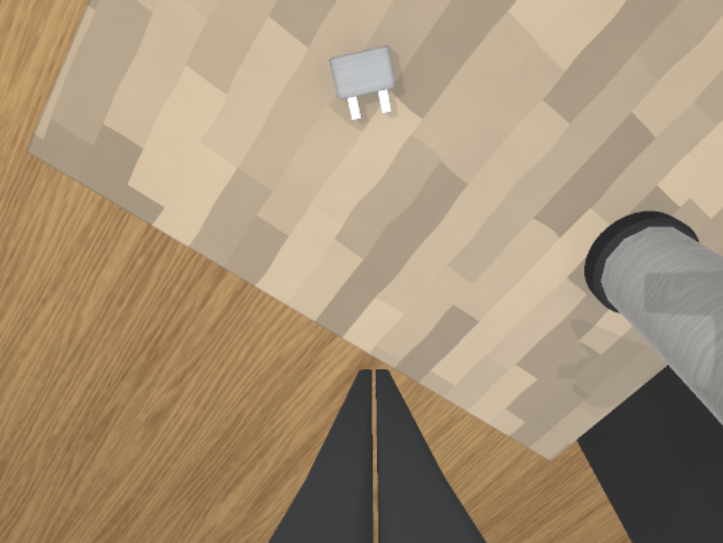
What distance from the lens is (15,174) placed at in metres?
1.165

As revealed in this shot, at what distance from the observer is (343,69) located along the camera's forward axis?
0.321 metres

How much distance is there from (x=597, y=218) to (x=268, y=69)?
0.920 ft

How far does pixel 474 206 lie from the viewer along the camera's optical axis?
0.377 meters

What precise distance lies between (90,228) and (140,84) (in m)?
1.024

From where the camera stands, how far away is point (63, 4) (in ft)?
3.328

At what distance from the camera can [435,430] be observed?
151.8cm

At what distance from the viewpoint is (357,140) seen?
1.166 ft

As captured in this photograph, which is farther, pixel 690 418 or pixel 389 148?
pixel 690 418

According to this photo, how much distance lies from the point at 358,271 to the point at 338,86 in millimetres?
147

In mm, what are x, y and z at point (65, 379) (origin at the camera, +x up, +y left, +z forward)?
(-319, 869, 1425)

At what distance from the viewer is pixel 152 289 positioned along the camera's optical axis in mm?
1295

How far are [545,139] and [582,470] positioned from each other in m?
1.624

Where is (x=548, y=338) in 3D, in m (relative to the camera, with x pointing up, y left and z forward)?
(-0.063, -0.178, 0.431)

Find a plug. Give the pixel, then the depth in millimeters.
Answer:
[364, 77], 323 millimeters

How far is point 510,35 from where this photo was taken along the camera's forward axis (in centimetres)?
32.4
